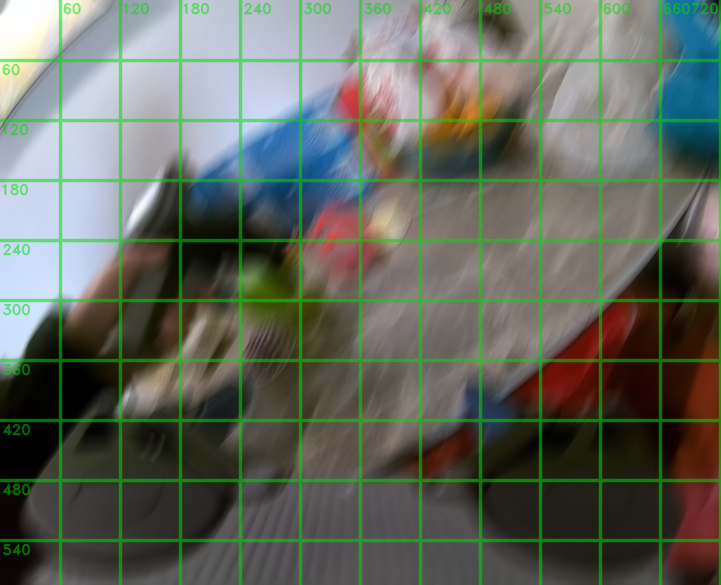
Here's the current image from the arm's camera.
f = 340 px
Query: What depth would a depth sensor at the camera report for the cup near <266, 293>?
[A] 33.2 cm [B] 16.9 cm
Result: A
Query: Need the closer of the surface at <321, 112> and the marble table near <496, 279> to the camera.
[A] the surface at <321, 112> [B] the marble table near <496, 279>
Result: B
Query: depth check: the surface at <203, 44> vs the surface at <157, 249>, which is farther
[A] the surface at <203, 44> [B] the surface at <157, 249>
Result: A
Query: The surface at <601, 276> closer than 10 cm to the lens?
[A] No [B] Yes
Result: A
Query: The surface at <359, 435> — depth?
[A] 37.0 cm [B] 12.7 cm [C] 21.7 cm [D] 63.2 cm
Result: C
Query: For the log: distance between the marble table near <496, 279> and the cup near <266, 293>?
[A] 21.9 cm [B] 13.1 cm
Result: A
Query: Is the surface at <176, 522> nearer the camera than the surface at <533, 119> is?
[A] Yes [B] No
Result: A
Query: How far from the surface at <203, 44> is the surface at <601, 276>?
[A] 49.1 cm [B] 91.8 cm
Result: B
